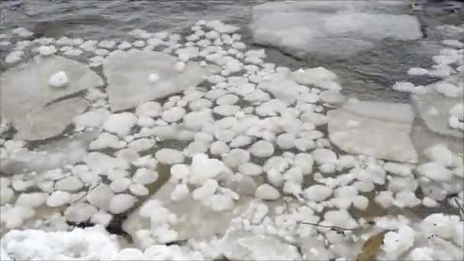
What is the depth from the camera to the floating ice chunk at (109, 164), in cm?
145.3
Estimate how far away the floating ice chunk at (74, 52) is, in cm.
205.1
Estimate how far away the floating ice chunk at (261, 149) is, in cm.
149.0
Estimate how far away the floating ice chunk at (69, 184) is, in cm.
137.7
